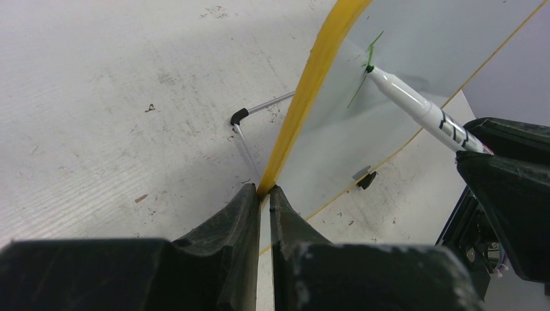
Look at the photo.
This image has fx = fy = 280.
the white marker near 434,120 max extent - 5.9 centimeters.
